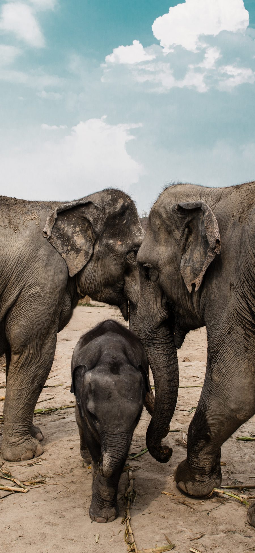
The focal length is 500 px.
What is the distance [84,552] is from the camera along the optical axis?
9.62ft

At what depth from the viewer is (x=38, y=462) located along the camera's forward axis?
14.7 ft

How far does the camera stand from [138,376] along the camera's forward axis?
3.34 m

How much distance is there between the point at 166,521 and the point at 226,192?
2233 millimetres

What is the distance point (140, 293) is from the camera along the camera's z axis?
4.12m

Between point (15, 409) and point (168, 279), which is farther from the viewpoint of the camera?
point (15, 409)

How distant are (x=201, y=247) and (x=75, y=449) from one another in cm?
257

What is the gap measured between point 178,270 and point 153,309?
522mm

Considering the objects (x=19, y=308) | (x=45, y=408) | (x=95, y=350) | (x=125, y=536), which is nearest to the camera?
(x=125, y=536)

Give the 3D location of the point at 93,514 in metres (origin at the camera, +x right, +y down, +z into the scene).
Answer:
(-0.22, 1.56, 3.26)

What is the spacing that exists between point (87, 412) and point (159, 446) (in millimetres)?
912

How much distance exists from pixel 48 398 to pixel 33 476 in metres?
2.35

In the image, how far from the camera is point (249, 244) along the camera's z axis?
295 centimetres

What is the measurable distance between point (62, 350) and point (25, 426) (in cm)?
444

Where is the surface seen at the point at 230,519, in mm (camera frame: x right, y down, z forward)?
(682, 1609, 3281)

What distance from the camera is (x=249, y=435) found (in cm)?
495

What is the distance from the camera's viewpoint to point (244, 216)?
3059 mm

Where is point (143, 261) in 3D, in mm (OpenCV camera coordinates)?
(129, -119, 3912)

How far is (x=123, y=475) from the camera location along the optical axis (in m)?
4.08

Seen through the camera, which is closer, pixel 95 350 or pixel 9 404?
pixel 95 350

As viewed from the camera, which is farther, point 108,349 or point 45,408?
point 45,408

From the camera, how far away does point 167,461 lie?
162 inches

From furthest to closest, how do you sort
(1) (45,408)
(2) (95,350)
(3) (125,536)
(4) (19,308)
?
(1) (45,408), (4) (19,308), (2) (95,350), (3) (125,536)
